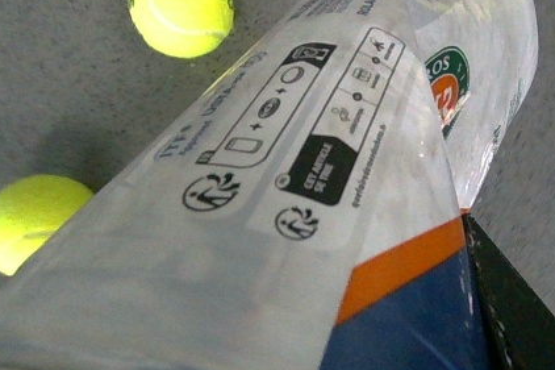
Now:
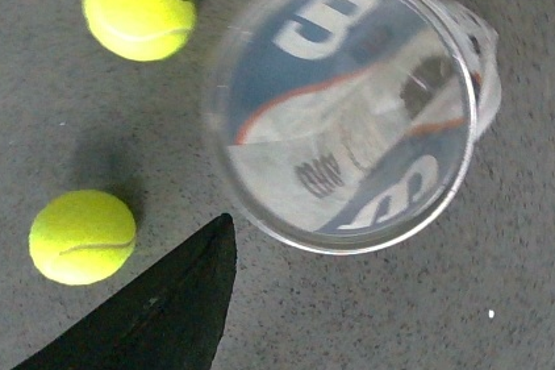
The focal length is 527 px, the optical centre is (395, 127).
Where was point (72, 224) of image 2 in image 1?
[47, 205]
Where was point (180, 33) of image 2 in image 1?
[218, 37]
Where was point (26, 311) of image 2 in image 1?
out of view
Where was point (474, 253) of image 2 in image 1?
hidden
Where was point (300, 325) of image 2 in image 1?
hidden
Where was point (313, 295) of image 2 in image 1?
hidden
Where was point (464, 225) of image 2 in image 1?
hidden
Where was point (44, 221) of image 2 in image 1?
[12, 196]
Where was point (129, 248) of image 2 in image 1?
hidden
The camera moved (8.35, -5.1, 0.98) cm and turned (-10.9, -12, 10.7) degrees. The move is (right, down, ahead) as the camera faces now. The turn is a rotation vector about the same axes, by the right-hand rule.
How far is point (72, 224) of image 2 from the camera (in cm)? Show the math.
In image 1: (47, 205)
Lens distortion: small
Without the rotation = (47, 205) rotated by (10.9, 12, -10.7) degrees = (201, 148)
Shift in x = 201 − 72 = 129 px
Pixels from centre = 201 − 395 = -194 px
Depth = (focal length × move right − pixels from centre × move ahead) / shift = (527 × 8.35 − (-194) × 0.98) / 129 = (4400.45 − (-190.12)) / 129 = 4590.57 / 129 = 35.6 cm
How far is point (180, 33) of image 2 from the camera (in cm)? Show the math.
In image 1: (218, 37)
Lens distortion: small
Without the rotation = (218, 37) rotated by (10.9, 12, -10.7) degrees = (306, -38)
Shift in x = 306 − 180 = 126 px
Pixels from centre = 306 − 395 = -89 px
Depth = (focal length × move right − pixels from centre × move ahead) / shift = (527 × 8.35 − (-89) × 0.98) / 126 = (4400.45 − (-87.22)) / 126 = 4487.67 / 126 = 35.6 cm
